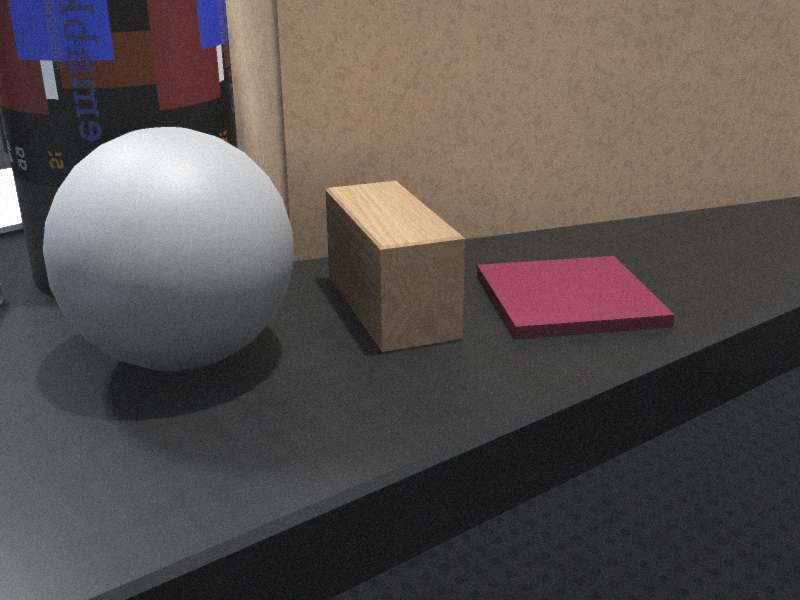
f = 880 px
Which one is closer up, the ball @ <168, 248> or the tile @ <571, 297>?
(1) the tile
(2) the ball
2
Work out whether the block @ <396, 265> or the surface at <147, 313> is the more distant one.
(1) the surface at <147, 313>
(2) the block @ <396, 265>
2
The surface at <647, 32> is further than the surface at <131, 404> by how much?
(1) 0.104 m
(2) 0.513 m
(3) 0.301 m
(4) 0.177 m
1
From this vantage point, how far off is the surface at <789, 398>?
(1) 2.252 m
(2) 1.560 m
2
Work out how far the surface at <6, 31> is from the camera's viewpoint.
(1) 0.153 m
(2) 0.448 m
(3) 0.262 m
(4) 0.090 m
3
